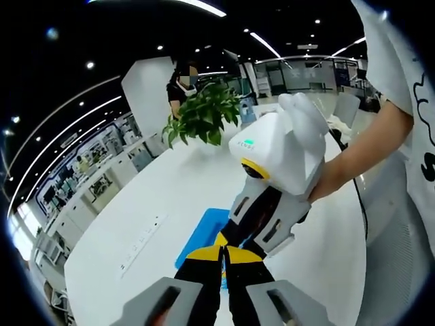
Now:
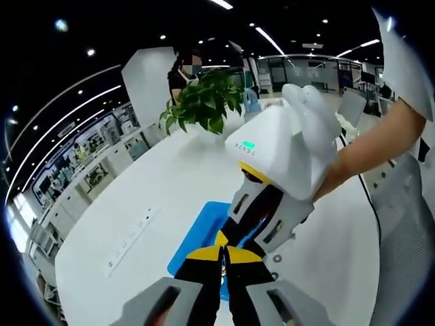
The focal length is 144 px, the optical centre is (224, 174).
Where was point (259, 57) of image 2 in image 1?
[256, 61]
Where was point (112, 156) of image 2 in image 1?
[116, 167]
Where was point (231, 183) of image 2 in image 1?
[229, 191]
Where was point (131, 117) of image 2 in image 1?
[133, 127]
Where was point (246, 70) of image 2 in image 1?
[243, 78]
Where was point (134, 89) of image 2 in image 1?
[134, 100]
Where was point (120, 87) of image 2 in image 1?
[121, 98]
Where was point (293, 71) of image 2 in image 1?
[291, 73]
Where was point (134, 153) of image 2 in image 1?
[138, 163]
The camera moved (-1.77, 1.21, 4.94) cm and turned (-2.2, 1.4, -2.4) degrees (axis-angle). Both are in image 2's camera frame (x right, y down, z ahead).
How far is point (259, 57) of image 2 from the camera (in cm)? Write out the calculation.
Same point in image 1: (256, 61)
Lens distortion: too large to triangulate
Estimated depth: about 394.4 cm
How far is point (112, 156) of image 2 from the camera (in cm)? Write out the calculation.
Same point in image 1: (116, 167)
Lens distortion: too large to triangulate
Estimated depth: about 189.5 cm
